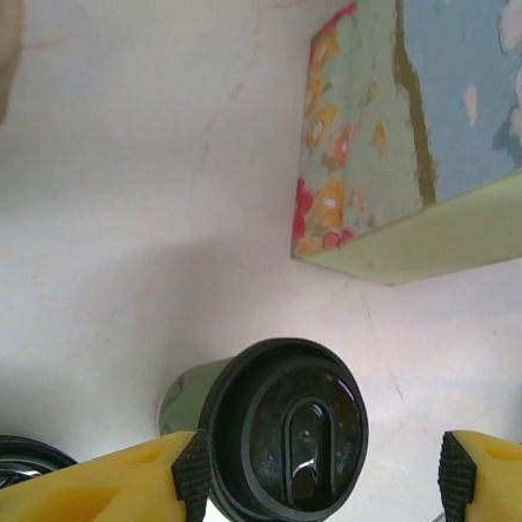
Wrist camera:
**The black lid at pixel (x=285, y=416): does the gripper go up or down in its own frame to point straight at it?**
It's down.

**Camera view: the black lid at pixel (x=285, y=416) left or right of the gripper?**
Left, no doubt.

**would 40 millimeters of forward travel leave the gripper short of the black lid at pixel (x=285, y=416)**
yes

